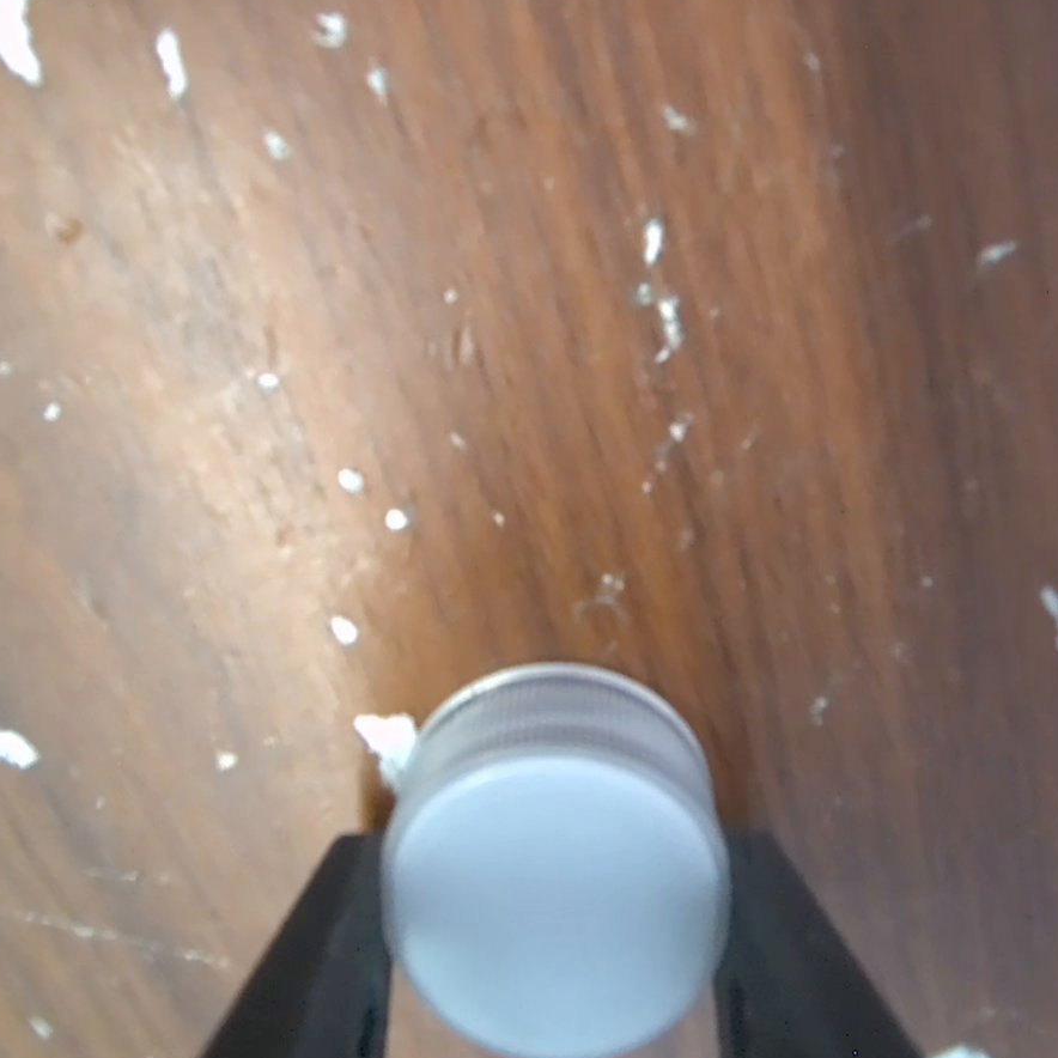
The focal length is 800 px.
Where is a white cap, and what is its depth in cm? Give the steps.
Location: (554, 846)
Endpoints: (383, 864), (728, 864)
Apparent span = 728 − 383 = 345 px
Actual span ≈ 3.3 cm
Depth = focal length × actual span ÷ apparent span = 800 × 3.3 ÷ 345 = 7.7 cm
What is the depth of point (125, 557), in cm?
9.0
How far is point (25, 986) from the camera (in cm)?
10.6
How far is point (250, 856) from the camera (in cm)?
9.9
